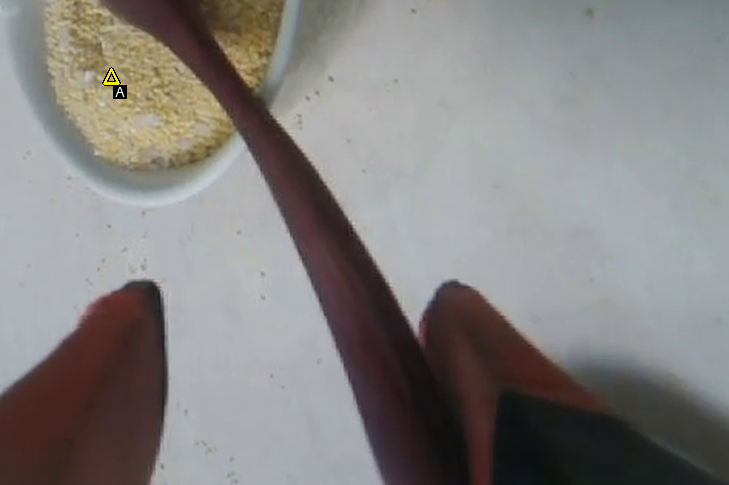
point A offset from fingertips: 48 mm left; 17 mm up; 88 mm forward
